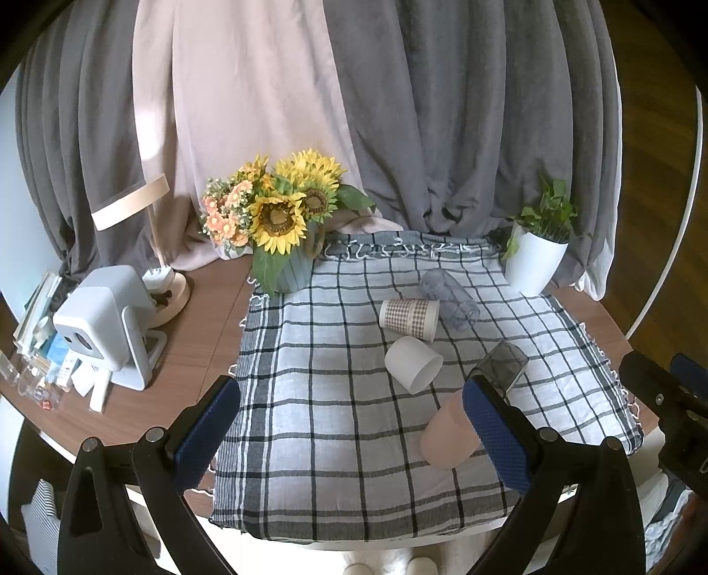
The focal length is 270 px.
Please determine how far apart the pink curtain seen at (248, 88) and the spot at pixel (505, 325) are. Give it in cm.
70.9 cm.

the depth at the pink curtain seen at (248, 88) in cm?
39.7 cm.

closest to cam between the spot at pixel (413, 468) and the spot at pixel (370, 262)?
The spot at pixel (413, 468).

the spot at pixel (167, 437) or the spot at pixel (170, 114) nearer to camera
The spot at pixel (167, 437).

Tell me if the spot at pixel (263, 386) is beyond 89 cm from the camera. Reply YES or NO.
NO.

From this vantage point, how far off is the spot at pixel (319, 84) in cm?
42.1 cm.

